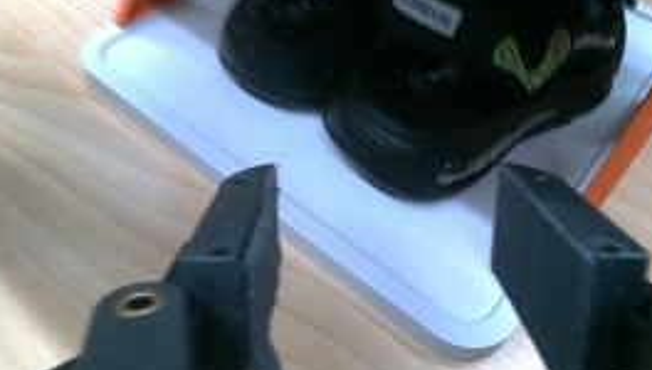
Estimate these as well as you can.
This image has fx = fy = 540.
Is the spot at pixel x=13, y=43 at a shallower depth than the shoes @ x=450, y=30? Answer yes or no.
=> No
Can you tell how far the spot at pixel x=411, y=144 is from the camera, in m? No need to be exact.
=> The camera is 0.21 m from the spot at pixel x=411, y=144.
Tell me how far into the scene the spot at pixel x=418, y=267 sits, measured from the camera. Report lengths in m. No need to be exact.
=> Close to 0.21 m.
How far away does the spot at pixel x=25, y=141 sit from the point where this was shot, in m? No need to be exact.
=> Roughly 0.25 m.
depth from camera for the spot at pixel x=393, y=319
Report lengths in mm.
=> 201 mm or so.
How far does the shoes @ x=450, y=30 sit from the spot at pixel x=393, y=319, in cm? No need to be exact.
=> About 11 cm.
